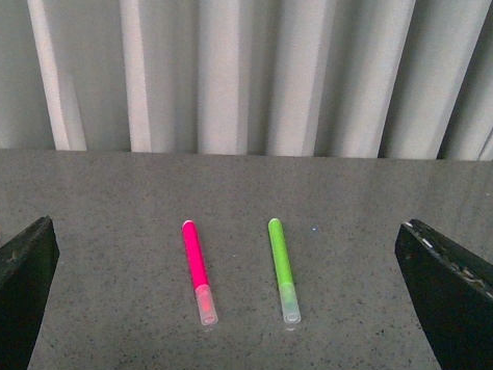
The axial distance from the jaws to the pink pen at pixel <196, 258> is 242 mm.
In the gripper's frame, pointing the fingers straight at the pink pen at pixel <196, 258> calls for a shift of 2 mm to the right and 262 mm down.
